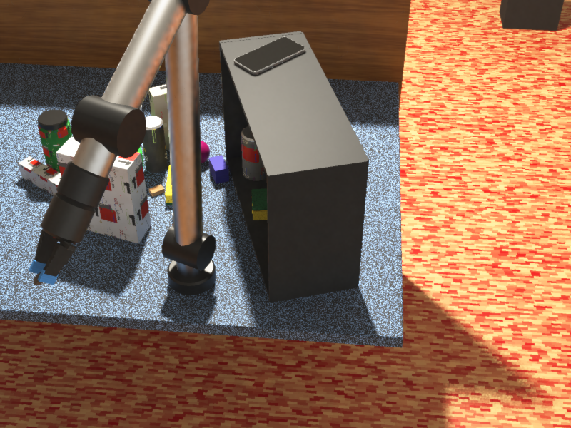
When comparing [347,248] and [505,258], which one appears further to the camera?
[505,258]

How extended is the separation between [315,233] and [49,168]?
718 millimetres

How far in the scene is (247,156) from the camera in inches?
75.79

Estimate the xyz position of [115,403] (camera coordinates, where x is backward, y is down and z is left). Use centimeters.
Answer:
(-233.5, 52.8, 47.4)

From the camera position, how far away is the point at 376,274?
1.75 m

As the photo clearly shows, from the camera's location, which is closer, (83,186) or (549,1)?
(83,186)

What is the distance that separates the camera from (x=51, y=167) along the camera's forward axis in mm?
1980

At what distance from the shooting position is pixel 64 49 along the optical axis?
234.6 centimetres

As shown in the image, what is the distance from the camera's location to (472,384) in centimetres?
238.4

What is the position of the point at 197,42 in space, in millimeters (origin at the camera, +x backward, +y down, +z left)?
(-1408, -288, 148)

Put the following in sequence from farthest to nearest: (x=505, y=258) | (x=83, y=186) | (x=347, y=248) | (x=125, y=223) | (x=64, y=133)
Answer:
(x=505, y=258), (x=64, y=133), (x=125, y=223), (x=347, y=248), (x=83, y=186)

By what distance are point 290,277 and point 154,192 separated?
17.92 inches

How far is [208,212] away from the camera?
6.237 feet

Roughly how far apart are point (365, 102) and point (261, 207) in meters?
0.55

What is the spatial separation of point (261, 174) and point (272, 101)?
32.8cm

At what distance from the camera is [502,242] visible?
9.299 feet

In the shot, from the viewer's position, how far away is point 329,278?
168.4 centimetres
